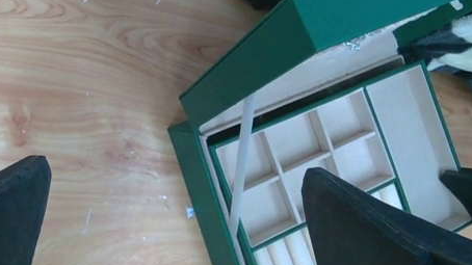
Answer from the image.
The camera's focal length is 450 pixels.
Operator: To look directly at the green jewelry box near (310, 99), should a person facing the camera head-on turn right or left?
Robot: left
Operator: Where should a highlight box go to cover the green jewelry box near (310, 99), left or right?
Robot: right
